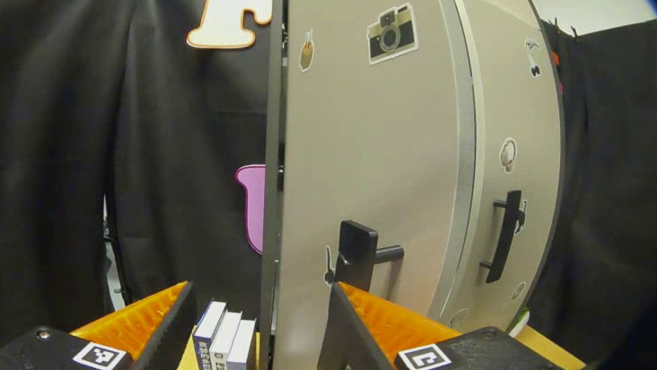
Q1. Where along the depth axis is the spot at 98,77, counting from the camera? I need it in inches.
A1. 17.4

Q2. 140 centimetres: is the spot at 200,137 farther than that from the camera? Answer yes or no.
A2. No.

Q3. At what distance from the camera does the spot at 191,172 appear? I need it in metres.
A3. 0.673

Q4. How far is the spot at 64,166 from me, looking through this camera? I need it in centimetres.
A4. 37.6

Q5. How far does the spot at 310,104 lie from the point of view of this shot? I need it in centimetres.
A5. 29.2

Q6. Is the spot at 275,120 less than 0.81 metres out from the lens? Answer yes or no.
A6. Yes.

